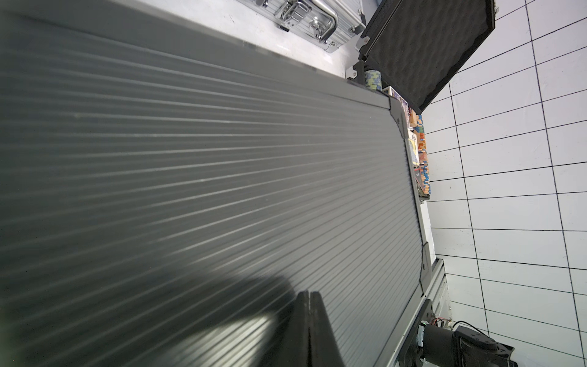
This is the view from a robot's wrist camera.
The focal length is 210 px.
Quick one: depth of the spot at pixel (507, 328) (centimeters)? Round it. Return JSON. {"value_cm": 57}
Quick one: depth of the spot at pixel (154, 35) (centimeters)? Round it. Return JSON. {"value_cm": 7}
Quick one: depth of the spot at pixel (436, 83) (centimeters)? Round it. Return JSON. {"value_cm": 50}
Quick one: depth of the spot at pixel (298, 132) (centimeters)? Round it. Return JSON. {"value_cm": 11}
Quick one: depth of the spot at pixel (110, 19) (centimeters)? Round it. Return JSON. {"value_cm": 6}
